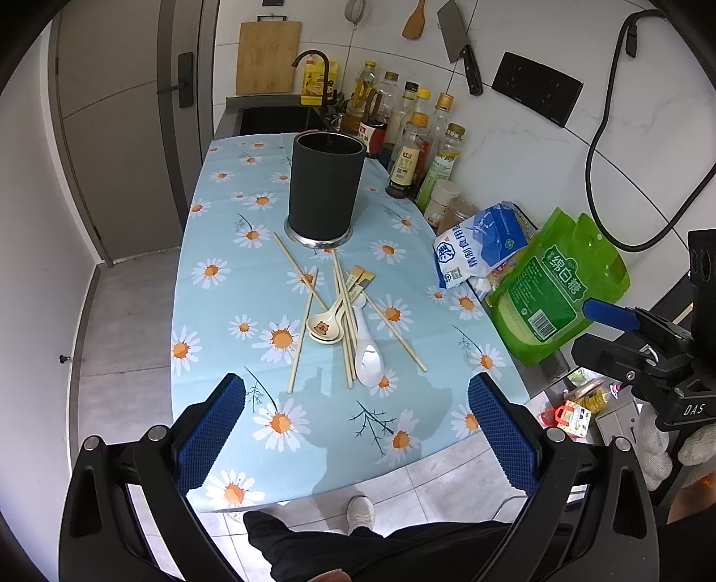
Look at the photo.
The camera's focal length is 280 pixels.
Please give distance of the sink at 278,119 from the green sugar bag at 555,286.
(A) 48 inches (B) 81 inches
=> (A)
How far away from the viewer does the green sugar bag at 555,286 sit?
(A) 12 inches (B) 6 inches (C) 3 inches (D) 25 inches
=> (A)
Quick one: depth of the sink at 278,119?
(A) 19 inches (B) 82 inches (C) 170 inches (D) 39 inches
=> (D)
